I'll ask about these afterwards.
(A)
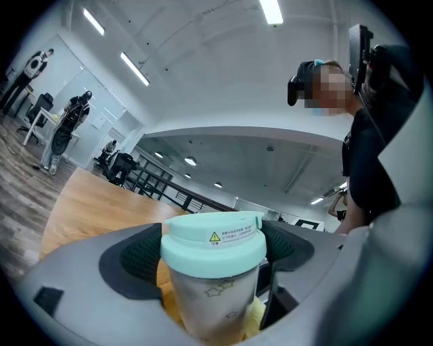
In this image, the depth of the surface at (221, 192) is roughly 6.3 meters.
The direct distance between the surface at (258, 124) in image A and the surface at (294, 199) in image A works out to 5.6 meters.
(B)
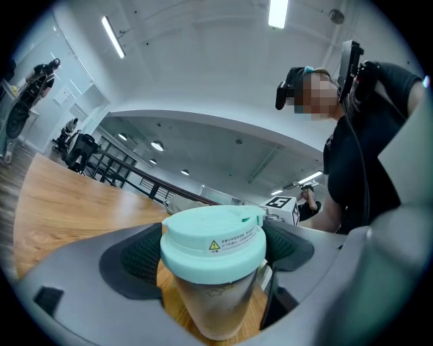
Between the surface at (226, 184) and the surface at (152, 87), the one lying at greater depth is the surface at (226, 184).
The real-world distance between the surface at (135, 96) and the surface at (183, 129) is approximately 2.0 meters.
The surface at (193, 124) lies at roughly 3.3 meters from the camera.
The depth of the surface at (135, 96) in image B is 2.1 meters.
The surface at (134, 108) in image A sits 2.7 meters from the camera.
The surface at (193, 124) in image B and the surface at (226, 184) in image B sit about 4.4 meters from each other.
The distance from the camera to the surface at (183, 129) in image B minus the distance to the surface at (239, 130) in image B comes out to 2.1 meters.
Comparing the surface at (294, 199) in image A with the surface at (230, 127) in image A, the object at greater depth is the surface at (294, 199) in image A.
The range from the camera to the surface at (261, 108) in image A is 1.5 meters.
